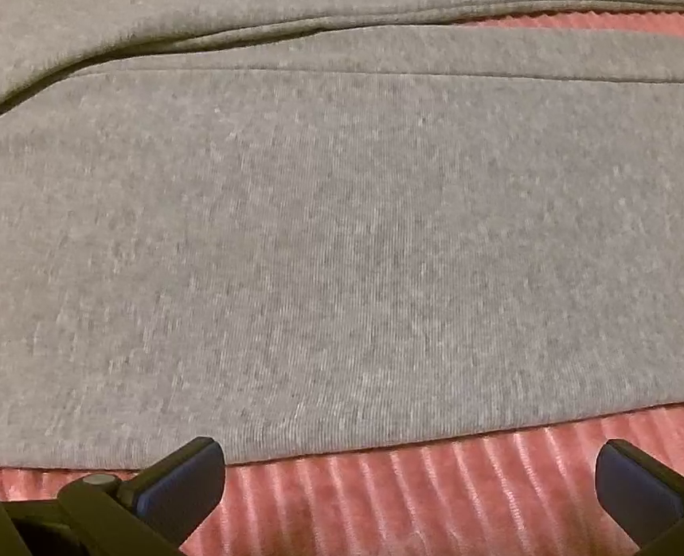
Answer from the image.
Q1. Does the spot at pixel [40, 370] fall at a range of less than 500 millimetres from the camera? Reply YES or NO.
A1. YES

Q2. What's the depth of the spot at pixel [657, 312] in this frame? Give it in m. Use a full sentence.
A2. From the viewpoint of this photo, the spot at pixel [657, 312] is 0.236 metres away.

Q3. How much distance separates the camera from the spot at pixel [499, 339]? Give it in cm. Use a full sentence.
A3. The distance from the camera to the spot at pixel [499, 339] is 23.3 centimetres.

